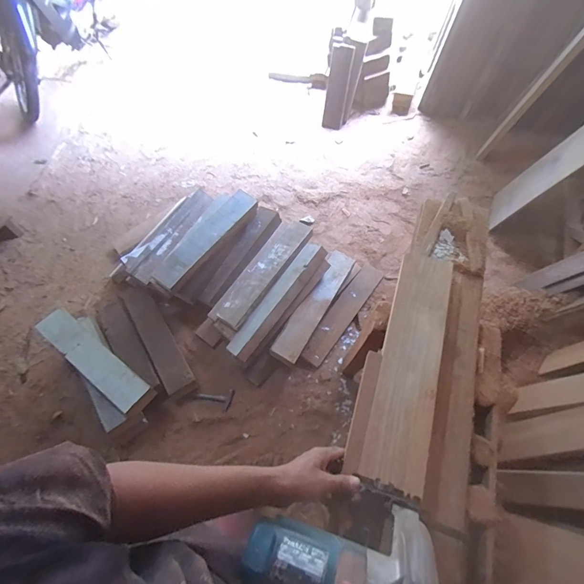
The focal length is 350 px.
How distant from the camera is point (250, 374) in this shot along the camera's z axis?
1373mm

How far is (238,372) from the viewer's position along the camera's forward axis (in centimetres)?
137.5

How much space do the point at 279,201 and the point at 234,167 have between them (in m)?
0.365

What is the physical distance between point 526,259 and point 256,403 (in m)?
1.400

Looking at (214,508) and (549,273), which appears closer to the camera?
(214,508)

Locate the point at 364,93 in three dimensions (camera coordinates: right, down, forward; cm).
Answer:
(41.0, -112.1, 197.3)

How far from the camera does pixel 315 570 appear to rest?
0.413 meters

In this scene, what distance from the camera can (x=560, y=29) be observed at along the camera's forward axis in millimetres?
1532

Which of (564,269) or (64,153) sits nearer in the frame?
(564,269)

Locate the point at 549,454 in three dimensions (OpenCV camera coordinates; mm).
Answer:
(662, 417, 898)

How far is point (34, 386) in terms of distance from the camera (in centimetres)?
141.7

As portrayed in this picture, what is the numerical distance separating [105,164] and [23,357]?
1164 millimetres

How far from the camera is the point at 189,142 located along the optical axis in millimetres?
2071

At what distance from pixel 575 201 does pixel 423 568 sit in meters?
1.681

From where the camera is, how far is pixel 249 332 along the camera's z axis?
1312mm

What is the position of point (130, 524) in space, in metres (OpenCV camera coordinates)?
(-0.181, 0.260, 0.391)

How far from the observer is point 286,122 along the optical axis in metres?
2.066

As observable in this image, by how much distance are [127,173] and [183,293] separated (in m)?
1.033

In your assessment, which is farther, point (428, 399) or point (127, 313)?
point (127, 313)

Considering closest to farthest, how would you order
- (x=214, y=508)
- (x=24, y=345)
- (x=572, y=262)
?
(x=214, y=508), (x=572, y=262), (x=24, y=345)

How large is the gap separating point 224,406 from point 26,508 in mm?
1114

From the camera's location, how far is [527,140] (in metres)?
1.736

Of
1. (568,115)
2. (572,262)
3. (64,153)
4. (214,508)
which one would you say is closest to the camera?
(214,508)
